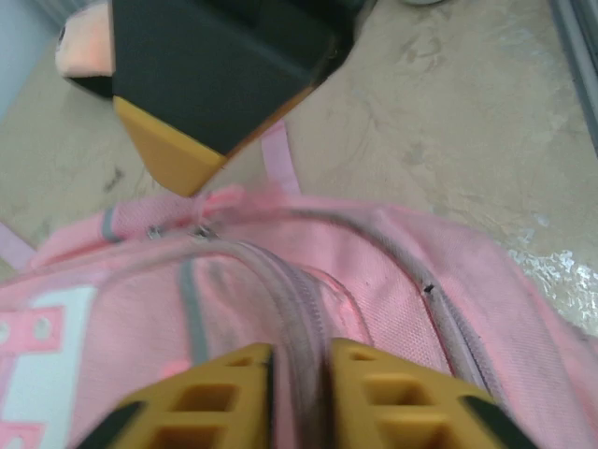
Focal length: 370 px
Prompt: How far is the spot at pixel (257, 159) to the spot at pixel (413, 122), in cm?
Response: Approx. 14.4 cm

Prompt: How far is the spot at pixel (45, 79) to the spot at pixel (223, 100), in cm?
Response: Approx. 61.6 cm

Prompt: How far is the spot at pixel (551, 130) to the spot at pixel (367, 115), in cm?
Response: Approx. 14.3 cm

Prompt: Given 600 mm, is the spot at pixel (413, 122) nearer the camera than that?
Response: Yep

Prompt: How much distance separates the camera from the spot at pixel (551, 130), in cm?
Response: Approx. 27.1 cm

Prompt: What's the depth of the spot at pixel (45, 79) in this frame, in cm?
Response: Approx. 55.4 cm

